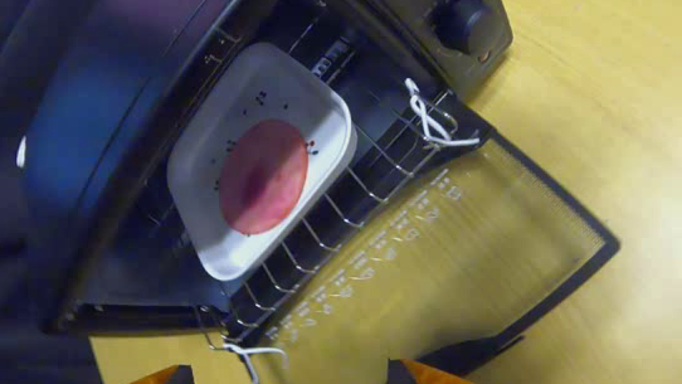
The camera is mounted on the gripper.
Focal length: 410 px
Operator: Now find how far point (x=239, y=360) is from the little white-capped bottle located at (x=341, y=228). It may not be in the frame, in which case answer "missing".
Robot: missing
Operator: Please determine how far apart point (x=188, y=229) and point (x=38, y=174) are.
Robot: 11.9 centimetres
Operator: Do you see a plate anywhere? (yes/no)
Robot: Yes
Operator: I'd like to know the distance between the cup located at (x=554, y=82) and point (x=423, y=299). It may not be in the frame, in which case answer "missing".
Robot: missing
